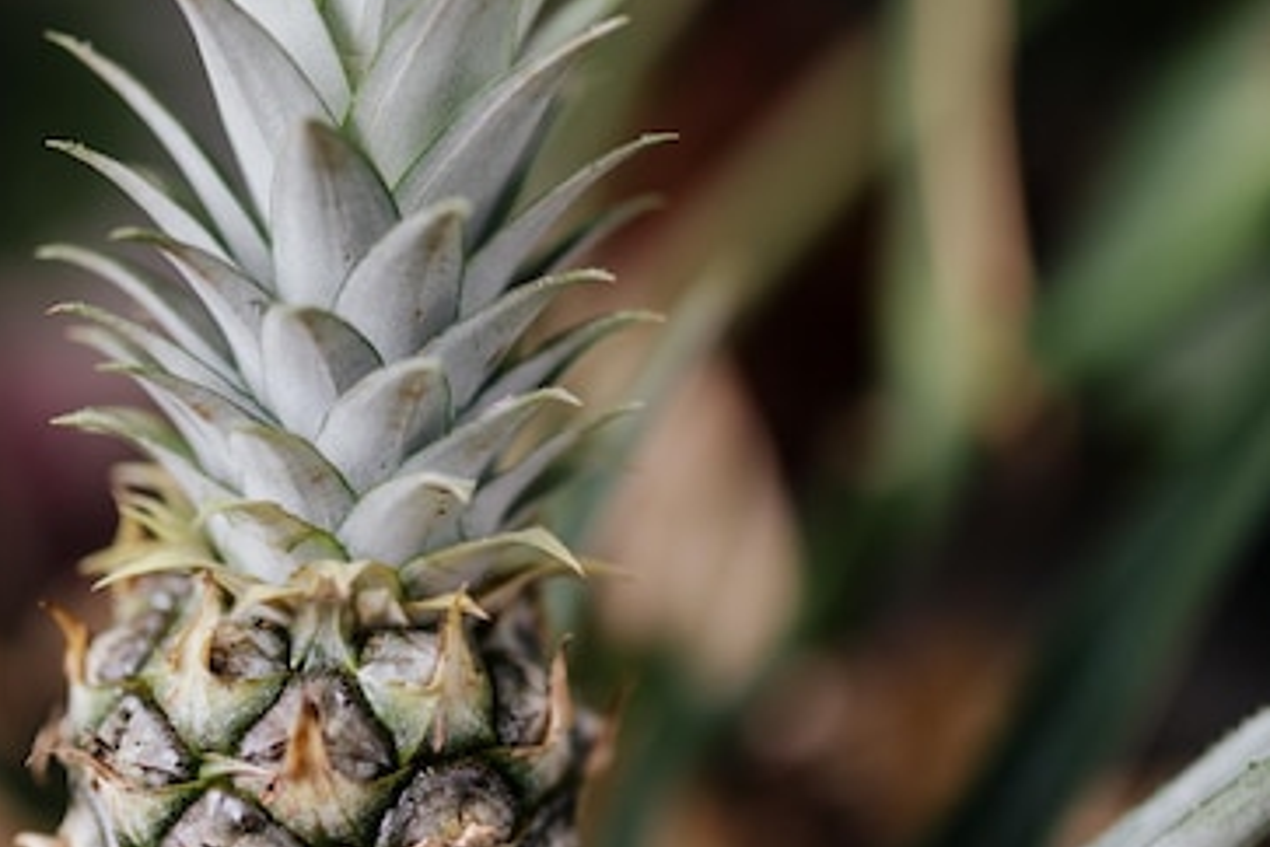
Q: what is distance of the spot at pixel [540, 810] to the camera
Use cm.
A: about 51.6 cm
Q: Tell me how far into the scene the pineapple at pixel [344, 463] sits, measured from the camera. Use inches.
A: about 20.2 in
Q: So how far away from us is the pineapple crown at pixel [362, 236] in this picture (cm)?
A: about 50.2 cm
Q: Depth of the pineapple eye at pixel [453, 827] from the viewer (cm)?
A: about 49.3 cm
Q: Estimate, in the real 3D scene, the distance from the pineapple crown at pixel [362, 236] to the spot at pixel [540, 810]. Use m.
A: about 0.095 m
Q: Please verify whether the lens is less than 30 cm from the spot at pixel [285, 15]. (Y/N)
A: N
